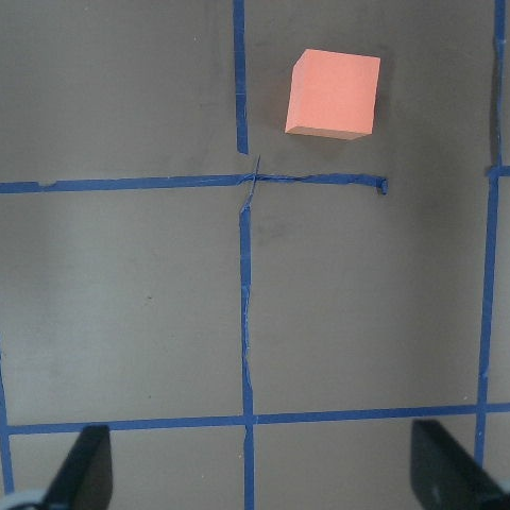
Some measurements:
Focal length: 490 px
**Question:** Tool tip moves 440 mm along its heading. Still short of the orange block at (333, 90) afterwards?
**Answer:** nope

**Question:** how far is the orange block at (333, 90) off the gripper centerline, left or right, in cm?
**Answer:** Estimate: 7.4 cm to the right.

